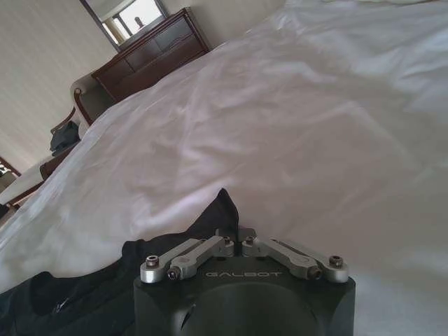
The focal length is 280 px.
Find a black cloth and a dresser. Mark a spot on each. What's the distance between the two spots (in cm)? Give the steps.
Black cloth: pixel (80, 297), depth ≈ 30.9 cm
Dresser: pixel (173, 43), depth ≈ 264.2 cm
Gap in the image plane ≈ 140.8 cm
Depth gap = 264.2 − 30.9 = 233.3 cm
Distance = √(gap in the image plane² + depth gap²) = √(140.8² + 233.3²) = 272.5 cm
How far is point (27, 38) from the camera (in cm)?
300.7
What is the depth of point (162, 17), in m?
2.885
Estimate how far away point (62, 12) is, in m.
2.890
